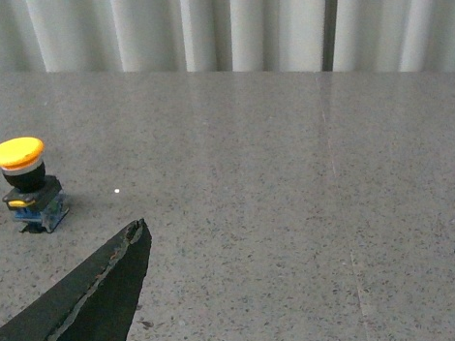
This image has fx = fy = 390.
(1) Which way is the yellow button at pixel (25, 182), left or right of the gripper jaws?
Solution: Left for the yellow button at pixel (25, 182).
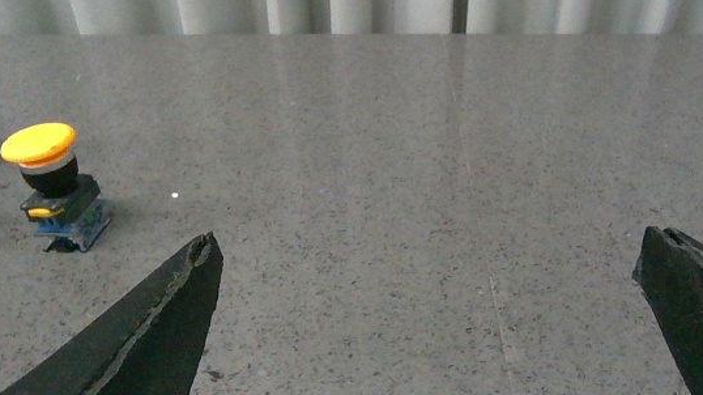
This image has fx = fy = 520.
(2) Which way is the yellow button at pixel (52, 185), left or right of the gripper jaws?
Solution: Left for the yellow button at pixel (52, 185).
